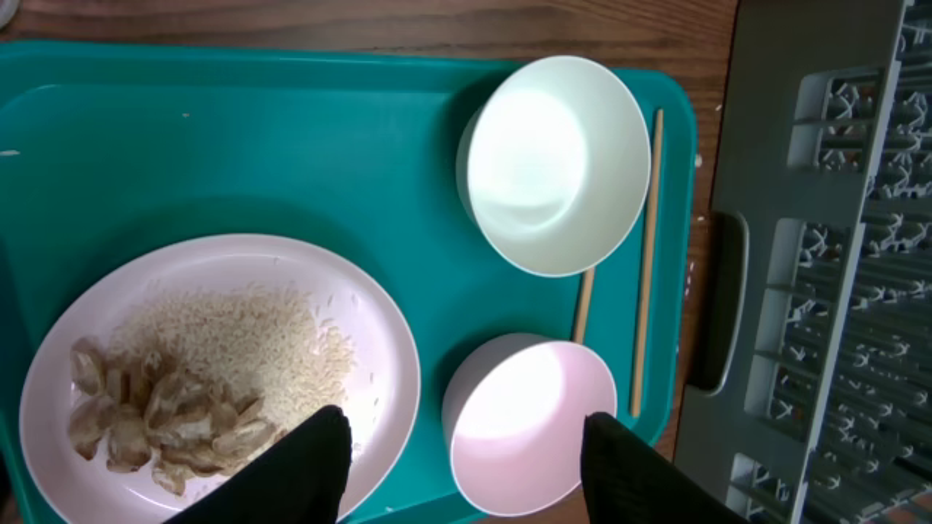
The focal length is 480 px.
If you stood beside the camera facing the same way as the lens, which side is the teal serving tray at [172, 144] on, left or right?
Left.
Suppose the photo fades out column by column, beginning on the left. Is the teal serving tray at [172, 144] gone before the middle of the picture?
Yes.
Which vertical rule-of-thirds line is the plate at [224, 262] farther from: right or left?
Right.
